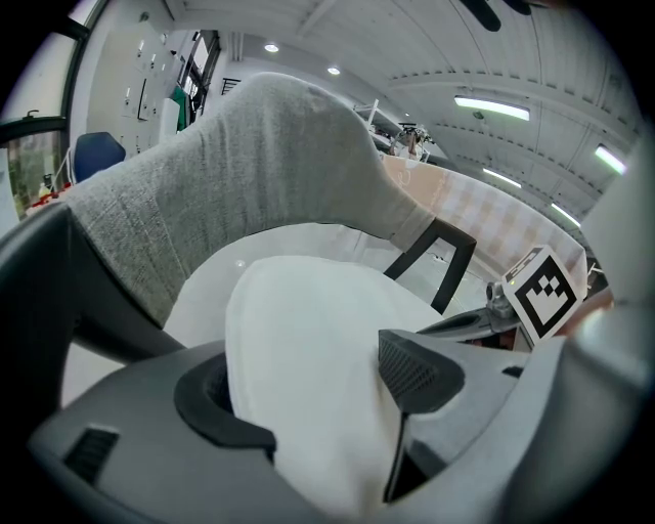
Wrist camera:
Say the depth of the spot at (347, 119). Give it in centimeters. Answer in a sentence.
The z-distance from the camera to the spot at (347, 119) is 24.2 centimeters.
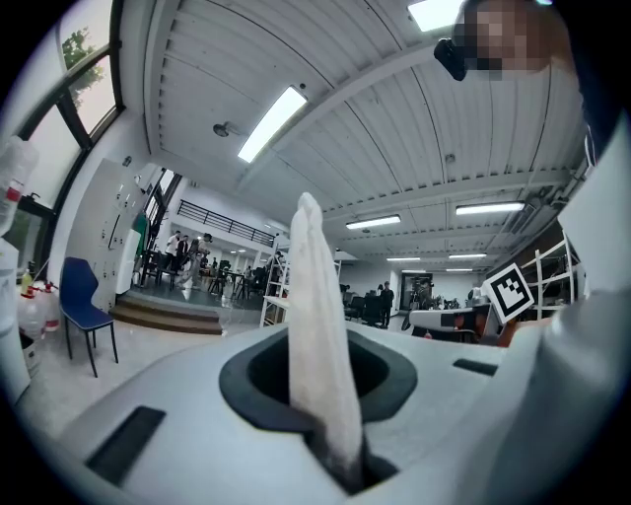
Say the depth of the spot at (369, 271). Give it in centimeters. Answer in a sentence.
The z-distance from the camera to the spot at (369, 271) is 512.8 centimeters.
